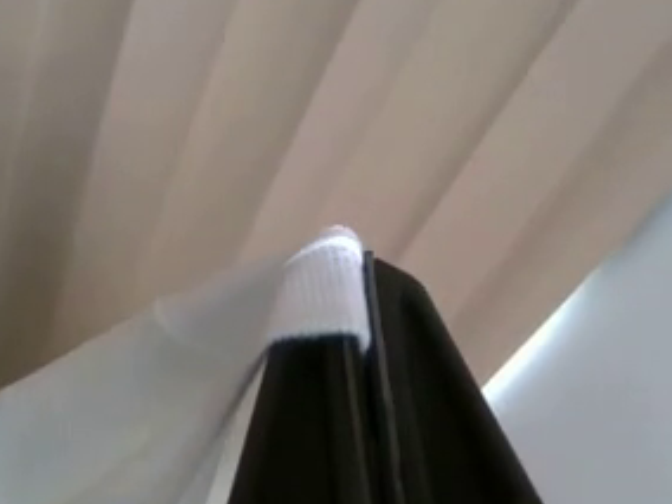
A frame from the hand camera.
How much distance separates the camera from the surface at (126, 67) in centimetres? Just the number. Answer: 68.4
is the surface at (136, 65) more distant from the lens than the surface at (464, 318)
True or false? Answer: false
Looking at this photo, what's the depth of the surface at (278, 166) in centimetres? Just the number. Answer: 76.0
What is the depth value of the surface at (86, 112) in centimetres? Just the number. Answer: 71.2
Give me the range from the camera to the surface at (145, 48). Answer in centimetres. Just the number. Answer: 67.2
